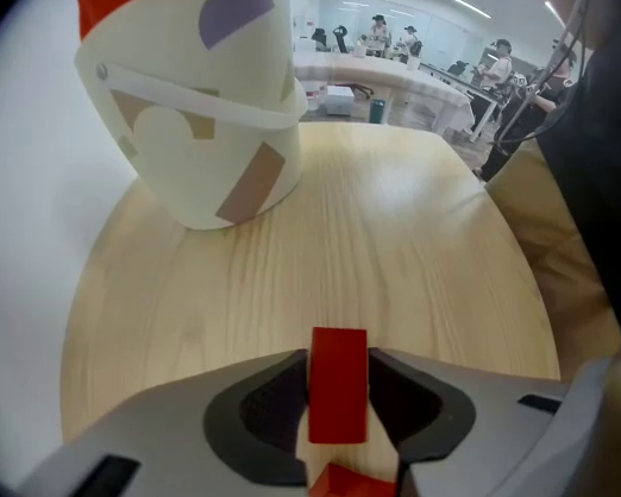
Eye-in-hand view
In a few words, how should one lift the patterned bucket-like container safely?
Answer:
Keep it upright and support it.
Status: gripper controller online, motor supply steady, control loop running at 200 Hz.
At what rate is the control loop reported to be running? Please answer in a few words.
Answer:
200 Hz
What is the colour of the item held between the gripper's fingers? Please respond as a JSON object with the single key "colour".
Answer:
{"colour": "red"}
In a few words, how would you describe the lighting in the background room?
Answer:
Bright, with overhead lights.
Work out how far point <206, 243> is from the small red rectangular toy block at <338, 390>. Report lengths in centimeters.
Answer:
~17.7cm
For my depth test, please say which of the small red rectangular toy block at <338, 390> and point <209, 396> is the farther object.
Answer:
My answer is the small red rectangular toy block at <338, 390>.
